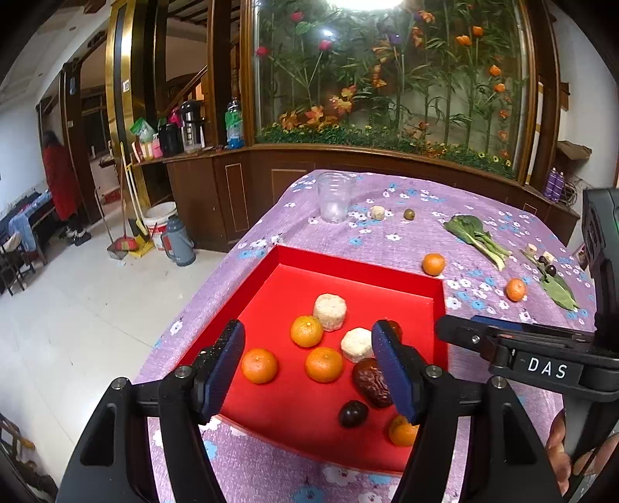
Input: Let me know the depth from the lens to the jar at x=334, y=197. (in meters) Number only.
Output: 0.424
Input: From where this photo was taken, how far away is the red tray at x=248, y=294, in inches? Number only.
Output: 11.1
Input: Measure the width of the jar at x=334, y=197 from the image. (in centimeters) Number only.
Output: 6.4
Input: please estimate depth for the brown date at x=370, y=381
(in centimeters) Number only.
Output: 17.8
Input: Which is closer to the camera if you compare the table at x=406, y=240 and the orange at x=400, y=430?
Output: orange
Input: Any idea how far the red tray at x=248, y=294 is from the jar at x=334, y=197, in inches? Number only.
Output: 9.6
